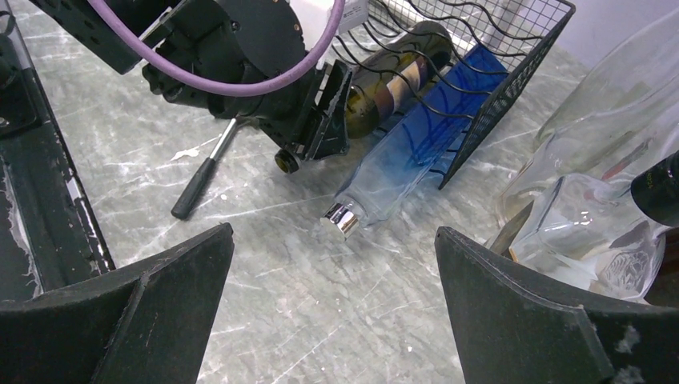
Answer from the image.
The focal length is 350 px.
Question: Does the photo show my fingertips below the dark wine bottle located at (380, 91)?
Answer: Yes

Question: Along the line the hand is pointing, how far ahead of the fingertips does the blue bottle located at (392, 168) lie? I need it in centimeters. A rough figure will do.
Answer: About 17 centimeters

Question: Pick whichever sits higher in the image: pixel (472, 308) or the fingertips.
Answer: The fingertips

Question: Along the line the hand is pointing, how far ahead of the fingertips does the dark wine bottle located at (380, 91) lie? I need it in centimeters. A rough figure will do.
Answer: About 27 centimeters

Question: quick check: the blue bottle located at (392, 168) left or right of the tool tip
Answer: Right

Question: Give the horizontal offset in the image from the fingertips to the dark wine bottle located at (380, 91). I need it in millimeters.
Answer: Right by 45 millimeters

